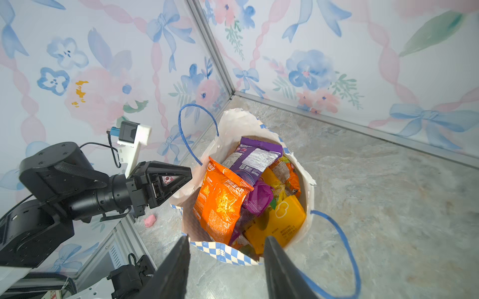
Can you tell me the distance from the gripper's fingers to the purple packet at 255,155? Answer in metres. around 0.297 m
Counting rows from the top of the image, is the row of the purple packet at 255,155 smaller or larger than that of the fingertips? smaller
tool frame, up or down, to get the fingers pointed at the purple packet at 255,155 down
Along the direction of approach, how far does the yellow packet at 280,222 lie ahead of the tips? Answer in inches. around 7.3 in
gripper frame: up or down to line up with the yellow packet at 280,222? down
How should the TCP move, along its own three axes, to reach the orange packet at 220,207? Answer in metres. 0.009 m left; 0.143 m down; 0.173 m forward
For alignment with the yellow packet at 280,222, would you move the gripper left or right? right
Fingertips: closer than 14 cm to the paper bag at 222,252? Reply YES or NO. NO
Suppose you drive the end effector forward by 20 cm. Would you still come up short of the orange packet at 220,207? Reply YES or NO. NO
